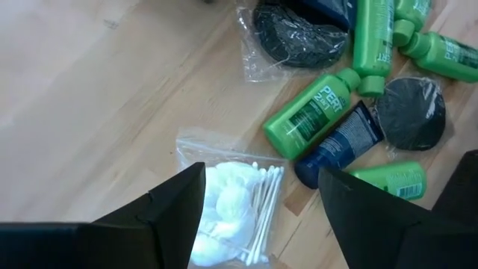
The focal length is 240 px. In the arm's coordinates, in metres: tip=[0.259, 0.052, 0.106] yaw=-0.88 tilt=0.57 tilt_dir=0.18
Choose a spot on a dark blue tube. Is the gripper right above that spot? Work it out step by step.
Dark blue tube: pixel (340, 142)
Going straight down, the gripper lands at: (224, 176)
Gap right in the picture ~ 0.100 m
Gap up in the picture ~ 0.028 m
Picture right, in the arm's axes = (cos(yaw), sin(yaw)) = (cos(-0.88), sin(-0.88)) = (0.637, -0.771)
Picture up, in the arm's axes = (-sin(yaw), cos(yaw)) = (0.771, 0.637)
Move = gap right * picture right + gap up * picture up = 0.100 * (0.637, -0.771) + 0.028 * (0.771, 0.637) = (0.085, -0.059) m
New position = tip + move = (0.259, 0.052) + (0.085, -0.059) = (0.344, -0.007) m
Distance to move = sqrt(0.085**2 + (-0.059)**2) = 0.103 m
Lined up (within 0.02 m)? 0.103 >= 0.02, so no
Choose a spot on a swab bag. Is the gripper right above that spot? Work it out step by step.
Swab bag: pixel (232, 202)
Going straight down, the gripper lands at: (224, 176)
Gap right in the picture ~ 0.005 m
Gap up in the picture ~ -0.018 m
Picture right, in the arm's axes = (cos(yaw), sin(yaw)) = (cos(-0.88), sin(-0.88)) = (0.637, -0.771)
Picture up, in the arm's axes = (-sin(yaw), cos(yaw)) = (0.771, 0.637)
Move = gap right * picture right + gap up * picture up = 0.005 * (0.637, -0.771) + (-0.018) * (0.771, 0.637) = (-0.011, -0.015) m
New position = tip + move = (0.259, 0.052) + (-0.011, -0.015) = (0.248, 0.037) m
Distance to move = sqrt((-0.011)**2 + (-0.015)**2) = 0.019 m
Lined up (within 0.02 m)? 0.019 < 0.02, so yes
